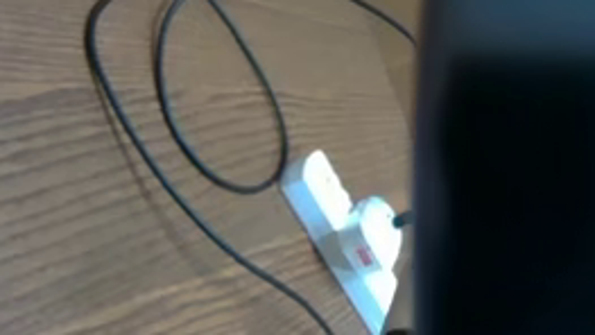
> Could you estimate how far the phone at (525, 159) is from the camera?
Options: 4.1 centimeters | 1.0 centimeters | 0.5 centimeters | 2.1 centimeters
4.1 centimeters
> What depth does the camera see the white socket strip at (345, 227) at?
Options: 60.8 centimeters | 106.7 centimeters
60.8 centimeters
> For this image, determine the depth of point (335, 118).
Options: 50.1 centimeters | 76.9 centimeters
76.9 centimeters
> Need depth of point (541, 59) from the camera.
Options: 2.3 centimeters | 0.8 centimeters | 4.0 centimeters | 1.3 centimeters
4.0 centimeters
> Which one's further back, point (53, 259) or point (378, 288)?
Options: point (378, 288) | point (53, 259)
point (378, 288)
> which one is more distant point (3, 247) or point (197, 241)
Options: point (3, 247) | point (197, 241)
point (197, 241)
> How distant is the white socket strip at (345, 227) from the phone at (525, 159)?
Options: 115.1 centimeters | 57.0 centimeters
57.0 centimeters
